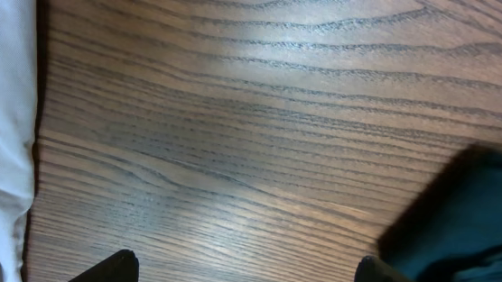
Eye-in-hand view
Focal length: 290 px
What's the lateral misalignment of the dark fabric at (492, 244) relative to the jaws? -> 16.7 cm right
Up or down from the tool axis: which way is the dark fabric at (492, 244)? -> Down
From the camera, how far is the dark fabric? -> Roughly 19.8 cm
